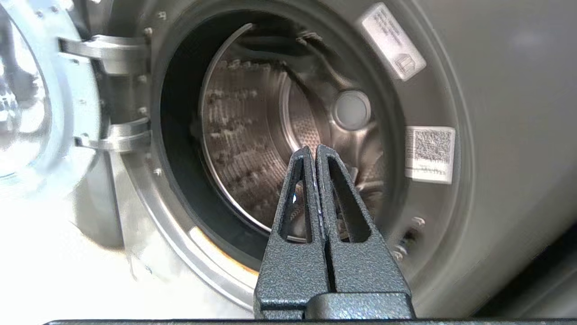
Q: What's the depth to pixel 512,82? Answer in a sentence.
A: From the lens, pixel 512,82 is about 11.8 inches away.
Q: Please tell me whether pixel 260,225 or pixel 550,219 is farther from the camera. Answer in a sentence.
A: Of pixel 260,225 and pixel 550,219, the more remote from the camera is pixel 260,225.
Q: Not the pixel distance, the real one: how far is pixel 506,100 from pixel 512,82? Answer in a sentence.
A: The actual distance between pixel 506,100 and pixel 512,82 is close to 0.7 inches.
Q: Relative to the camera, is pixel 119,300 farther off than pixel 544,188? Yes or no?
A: yes
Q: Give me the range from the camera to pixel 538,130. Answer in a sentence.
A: Looking through the camera, pixel 538,130 is about 12.1 inches away.
